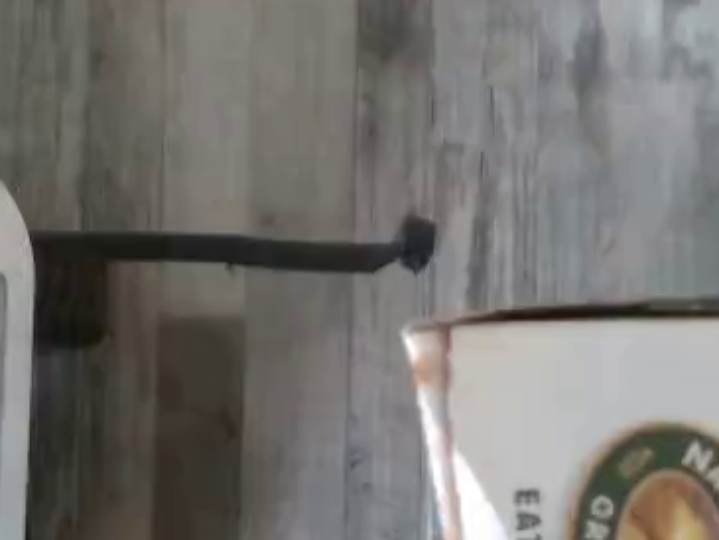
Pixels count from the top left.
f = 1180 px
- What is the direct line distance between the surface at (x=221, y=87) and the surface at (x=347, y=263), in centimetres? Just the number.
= 13.9
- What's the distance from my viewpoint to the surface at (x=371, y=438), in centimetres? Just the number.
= 74.3
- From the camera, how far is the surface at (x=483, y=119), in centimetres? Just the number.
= 75.5
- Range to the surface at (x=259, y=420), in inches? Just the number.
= 29.6
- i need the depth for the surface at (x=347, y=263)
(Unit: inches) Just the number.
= 29.8
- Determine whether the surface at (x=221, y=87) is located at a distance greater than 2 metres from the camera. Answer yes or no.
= no
